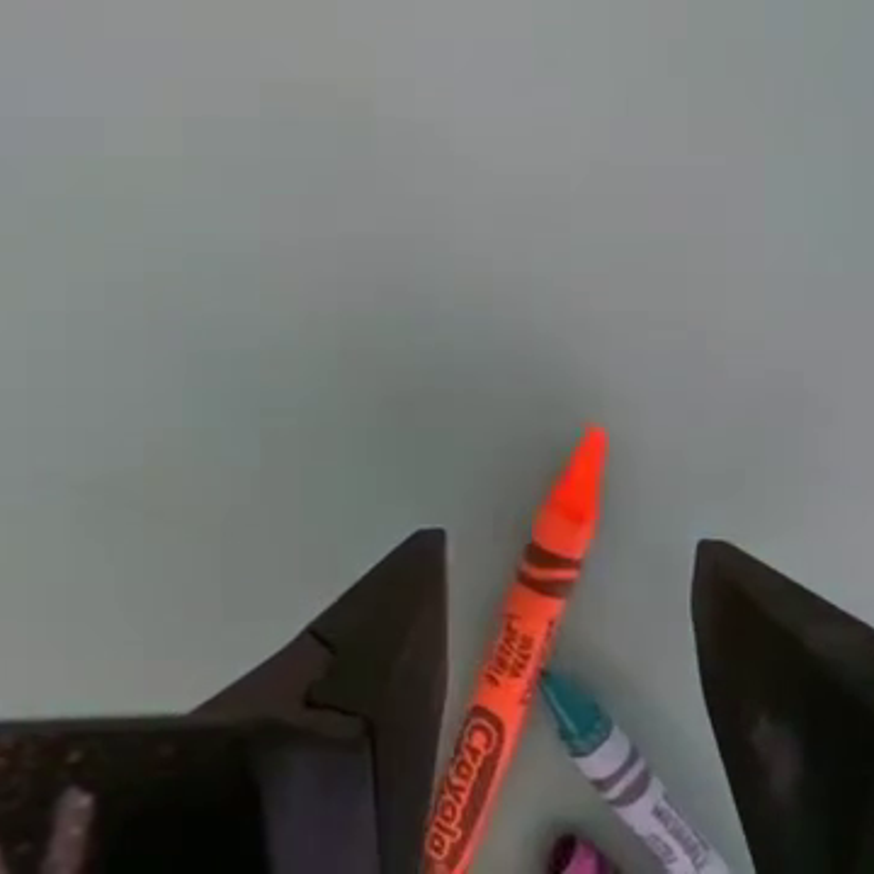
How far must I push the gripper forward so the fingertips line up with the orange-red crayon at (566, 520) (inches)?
0.3 in.
